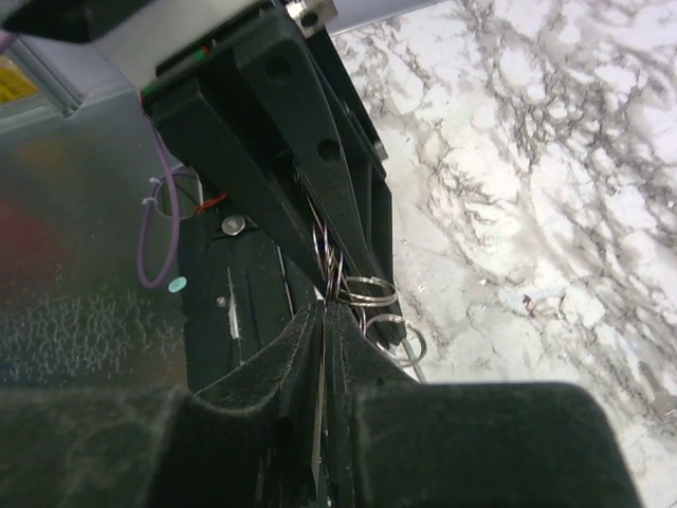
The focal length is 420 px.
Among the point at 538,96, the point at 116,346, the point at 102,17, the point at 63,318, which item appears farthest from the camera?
the point at 538,96

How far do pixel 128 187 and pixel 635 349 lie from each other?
641 mm

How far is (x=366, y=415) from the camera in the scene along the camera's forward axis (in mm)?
31

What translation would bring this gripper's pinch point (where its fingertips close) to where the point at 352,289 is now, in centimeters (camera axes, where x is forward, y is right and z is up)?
(1.4, 1.0, 0.7)

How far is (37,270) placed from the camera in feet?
1.791

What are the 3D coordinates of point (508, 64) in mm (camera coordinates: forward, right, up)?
(581, 236, 273)

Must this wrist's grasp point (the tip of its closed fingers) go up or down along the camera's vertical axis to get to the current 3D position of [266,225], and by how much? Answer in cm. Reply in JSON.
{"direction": "up", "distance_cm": 3.2}

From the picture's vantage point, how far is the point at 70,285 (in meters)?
0.525

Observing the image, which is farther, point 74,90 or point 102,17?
point 74,90

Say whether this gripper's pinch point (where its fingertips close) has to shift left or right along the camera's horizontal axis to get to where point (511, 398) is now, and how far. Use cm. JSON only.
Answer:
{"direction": "right", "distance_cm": 1.9}

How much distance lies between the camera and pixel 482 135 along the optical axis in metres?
0.530

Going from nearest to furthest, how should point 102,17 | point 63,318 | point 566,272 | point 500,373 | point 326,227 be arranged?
point 102,17 → point 326,227 → point 500,373 → point 566,272 → point 63,318

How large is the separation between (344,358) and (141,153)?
629 mm

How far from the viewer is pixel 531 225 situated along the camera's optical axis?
460mm

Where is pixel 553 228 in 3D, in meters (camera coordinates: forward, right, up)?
(0.454, 0.234, 0.032)

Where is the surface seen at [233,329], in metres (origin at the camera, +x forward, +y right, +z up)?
(0.460, -0.120, -0.080)

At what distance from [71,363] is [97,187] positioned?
0.260m

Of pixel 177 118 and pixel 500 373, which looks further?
pixel 500 373

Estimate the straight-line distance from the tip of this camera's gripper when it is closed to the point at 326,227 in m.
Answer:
0.033

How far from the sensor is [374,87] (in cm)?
60.3

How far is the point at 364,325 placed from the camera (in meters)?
0.164

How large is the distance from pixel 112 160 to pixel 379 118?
0.402 m

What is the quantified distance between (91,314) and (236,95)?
46.0 centimetres

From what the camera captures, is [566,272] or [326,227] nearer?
[326,227]

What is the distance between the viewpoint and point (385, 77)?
1.998 feet

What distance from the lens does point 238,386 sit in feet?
0.243

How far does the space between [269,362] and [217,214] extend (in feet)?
1.556
